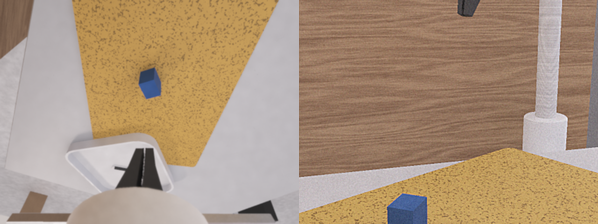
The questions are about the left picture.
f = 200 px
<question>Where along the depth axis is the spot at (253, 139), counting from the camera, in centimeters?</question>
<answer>~51.3 centimeters</answer>
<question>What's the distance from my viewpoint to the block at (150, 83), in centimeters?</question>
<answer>~35.4 centimeters</answer>
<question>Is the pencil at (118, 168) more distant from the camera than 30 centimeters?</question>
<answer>Yes</answer>
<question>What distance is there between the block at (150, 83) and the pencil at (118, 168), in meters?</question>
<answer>~0.369 meters</answer>
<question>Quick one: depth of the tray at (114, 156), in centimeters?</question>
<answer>~59.2 centimeters</answer>
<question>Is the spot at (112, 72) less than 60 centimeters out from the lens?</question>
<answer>Yes</answer>
